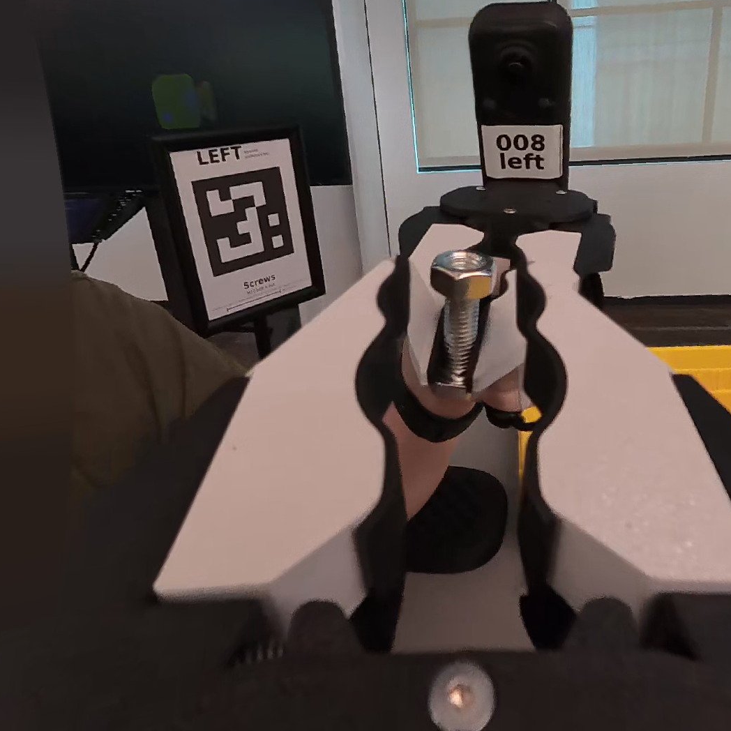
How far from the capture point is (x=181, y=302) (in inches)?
74.15

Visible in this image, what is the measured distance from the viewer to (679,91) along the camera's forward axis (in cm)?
236.7

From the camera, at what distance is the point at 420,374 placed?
161 mm

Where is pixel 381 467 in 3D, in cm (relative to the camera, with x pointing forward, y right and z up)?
(8.0, 0.3, -1.3)

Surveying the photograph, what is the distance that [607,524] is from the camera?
0.222 feet

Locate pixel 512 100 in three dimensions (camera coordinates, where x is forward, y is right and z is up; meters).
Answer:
(0.241, 0.069, 0.124)

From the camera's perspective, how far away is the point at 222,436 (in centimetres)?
8.9

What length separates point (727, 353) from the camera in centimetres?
55.2

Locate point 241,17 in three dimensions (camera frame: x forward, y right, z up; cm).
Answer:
(138.5, -29.2, 86.9)

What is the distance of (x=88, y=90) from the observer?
62.68 inches

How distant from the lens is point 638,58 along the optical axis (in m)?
2.364

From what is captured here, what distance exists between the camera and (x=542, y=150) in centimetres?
25.4
